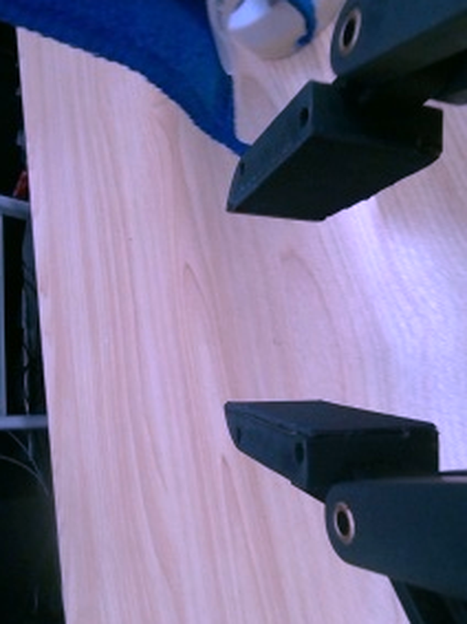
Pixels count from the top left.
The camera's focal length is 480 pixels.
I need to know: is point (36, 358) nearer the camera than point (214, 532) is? no
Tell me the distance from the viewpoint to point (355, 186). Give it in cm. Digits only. 9.0
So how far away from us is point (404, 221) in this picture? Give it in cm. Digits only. 16.7
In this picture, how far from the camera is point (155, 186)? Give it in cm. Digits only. 27.9
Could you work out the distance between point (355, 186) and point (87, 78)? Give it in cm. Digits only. 32.9
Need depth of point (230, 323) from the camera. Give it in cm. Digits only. 22.2
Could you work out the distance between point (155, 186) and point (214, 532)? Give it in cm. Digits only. 18.8
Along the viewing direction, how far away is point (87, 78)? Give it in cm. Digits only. 35.8
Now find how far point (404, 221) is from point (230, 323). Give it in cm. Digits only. 8.9
